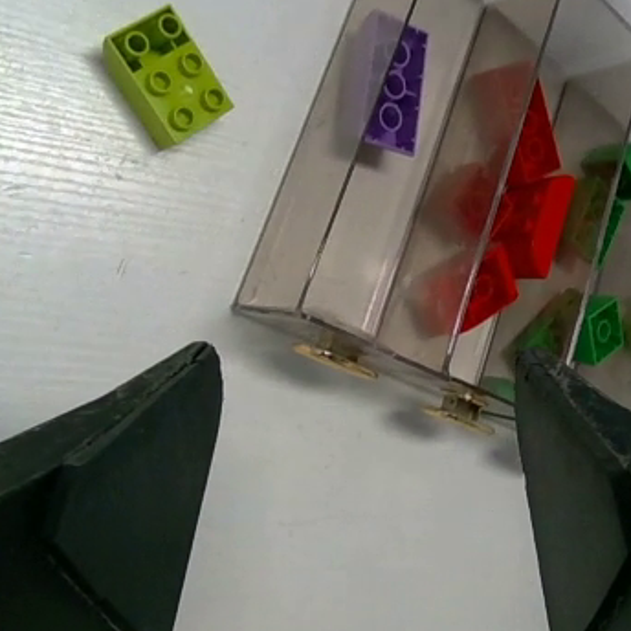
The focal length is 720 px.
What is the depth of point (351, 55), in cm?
34.8
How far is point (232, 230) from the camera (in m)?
0.323
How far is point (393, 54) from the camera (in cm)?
32.9
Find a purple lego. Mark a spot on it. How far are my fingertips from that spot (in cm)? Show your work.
Where the fingertips would meet: at (365, 361), depth ≈ 14.9 cm
Purple lego: at (391, 121), depth ≈ 35.2 cm
Forward = object depth - fingertip depth = 35.2 - 14.9 = 20.3 cm
Right of the fingertips ≈ 0.5 cm
Down from the fingertips ≈ -9.4 cm
Straight-line distance = √(forward² + right² + down²) = √(20.3² + 0.5² + (-9.4)²) = 22.4 cm
